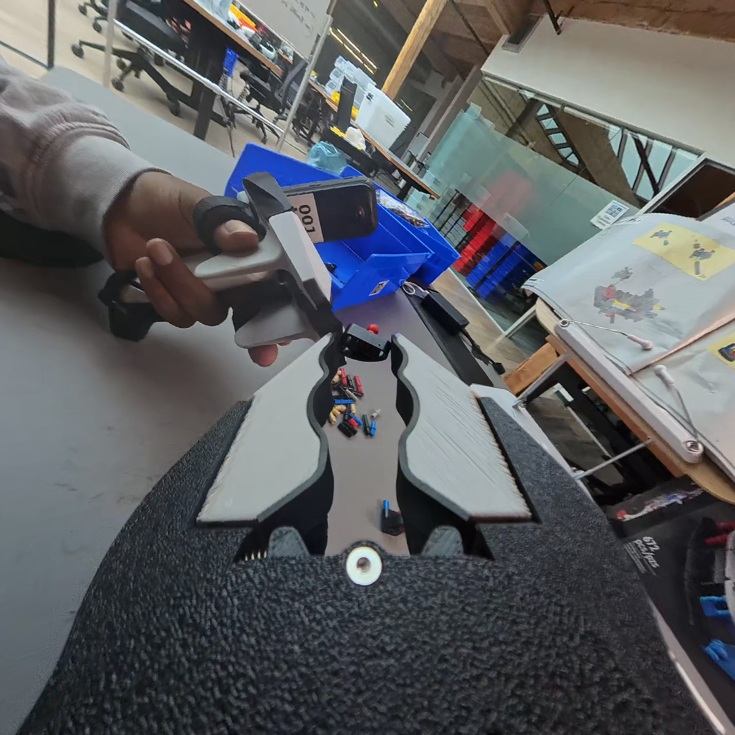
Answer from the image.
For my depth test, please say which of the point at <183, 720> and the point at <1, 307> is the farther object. the point at <1, 307>
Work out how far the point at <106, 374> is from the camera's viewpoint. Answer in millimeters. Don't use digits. one hundred ninety-eight millimetres
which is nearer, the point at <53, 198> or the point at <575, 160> the point at <53, 198>
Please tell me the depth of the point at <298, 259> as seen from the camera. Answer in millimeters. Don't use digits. one hundred forty-three millimetres
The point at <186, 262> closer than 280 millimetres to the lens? yes
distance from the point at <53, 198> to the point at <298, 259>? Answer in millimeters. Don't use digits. one hundred eighty-eight millimetres
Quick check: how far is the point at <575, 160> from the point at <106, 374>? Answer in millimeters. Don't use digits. five thousand four hundred sixty millimetres
